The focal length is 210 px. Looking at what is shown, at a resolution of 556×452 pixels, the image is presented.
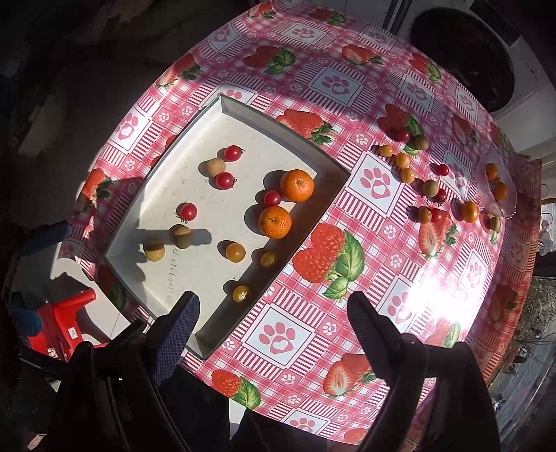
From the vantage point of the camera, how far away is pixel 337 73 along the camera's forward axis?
0.277m

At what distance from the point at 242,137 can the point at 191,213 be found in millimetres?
126

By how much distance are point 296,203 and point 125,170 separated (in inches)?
11.00

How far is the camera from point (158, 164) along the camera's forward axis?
0.246 metres

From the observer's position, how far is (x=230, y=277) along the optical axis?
0.264 metres

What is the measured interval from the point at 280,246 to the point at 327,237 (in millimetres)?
61

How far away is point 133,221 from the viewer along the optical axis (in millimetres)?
270

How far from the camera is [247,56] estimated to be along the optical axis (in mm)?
286

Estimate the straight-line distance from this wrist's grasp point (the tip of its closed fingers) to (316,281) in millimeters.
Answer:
144

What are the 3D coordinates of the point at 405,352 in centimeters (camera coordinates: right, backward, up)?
(5.1, -6.2, -4.5)

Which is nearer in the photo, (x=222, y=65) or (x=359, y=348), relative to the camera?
(x=359, y=348)

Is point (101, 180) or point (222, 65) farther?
point (222, 65)

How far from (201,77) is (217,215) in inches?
10.13

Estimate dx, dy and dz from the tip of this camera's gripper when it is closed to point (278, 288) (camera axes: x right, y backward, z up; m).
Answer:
(0.006, -0.135, -0.028)

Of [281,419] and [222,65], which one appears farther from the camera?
[222,65]

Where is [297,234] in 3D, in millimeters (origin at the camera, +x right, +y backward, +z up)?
(30, -262, 3)

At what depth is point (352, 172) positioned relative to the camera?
0.268m

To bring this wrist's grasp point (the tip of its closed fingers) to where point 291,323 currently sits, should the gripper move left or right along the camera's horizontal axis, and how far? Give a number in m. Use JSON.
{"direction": "right", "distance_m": 0.022}

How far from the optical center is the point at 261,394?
0.253 meters

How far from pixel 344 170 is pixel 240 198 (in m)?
0.134

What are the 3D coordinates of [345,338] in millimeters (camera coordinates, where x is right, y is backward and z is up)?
(99, -255, -137)

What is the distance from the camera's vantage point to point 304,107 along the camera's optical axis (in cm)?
27.6

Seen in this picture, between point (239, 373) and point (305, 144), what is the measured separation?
32.1 centimetres

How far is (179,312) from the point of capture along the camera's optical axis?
91 mm

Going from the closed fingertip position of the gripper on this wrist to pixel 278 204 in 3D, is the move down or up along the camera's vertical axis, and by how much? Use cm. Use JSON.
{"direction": "up", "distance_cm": 7.7}
